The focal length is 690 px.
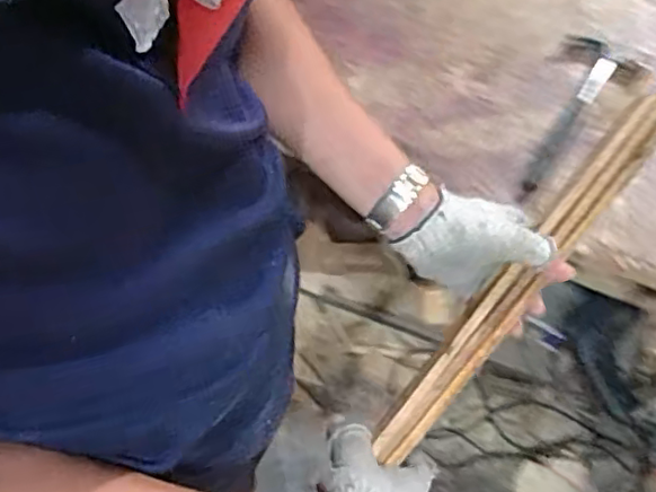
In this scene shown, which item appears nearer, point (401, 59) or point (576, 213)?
point (576, 213)

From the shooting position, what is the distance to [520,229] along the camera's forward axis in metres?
0.542

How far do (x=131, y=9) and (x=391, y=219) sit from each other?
34.3cm

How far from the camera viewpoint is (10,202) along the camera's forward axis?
20.0cm

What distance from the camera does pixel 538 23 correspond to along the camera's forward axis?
868mm

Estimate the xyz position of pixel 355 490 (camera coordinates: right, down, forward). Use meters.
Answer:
(0.019, 0.168, 0.464)

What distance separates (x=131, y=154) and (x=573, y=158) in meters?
0.640

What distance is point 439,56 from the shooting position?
0.849 m

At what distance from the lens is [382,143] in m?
0.531

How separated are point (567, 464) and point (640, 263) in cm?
74.5

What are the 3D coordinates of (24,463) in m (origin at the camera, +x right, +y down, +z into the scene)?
(-0.159, 0.114, 0.350)

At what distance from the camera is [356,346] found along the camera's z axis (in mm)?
1438

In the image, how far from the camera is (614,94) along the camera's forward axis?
0.825 meters

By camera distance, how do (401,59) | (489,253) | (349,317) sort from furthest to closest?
(349,317), (401,59), (489,253)

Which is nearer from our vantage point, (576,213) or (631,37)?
(576,213)

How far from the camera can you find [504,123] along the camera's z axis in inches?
31.95

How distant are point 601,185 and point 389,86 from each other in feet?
1.029

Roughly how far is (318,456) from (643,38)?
2.989ft

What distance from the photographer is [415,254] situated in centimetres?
54.5

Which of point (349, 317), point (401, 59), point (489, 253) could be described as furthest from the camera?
point (349, 317)

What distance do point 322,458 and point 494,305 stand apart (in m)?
0.879

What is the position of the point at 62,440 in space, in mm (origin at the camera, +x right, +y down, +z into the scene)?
(-149, 109, 374)
